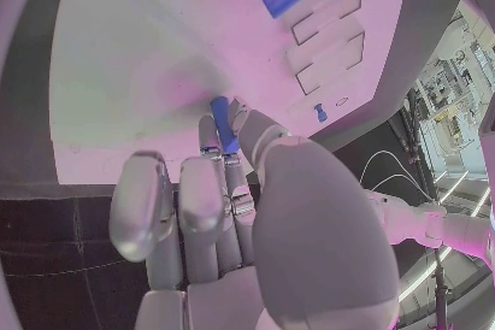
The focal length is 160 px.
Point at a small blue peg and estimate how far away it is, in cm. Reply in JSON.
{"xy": [223, 124], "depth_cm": 12.9}
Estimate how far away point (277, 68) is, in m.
0.140
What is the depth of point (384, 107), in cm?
42.6
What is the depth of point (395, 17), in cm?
11.7
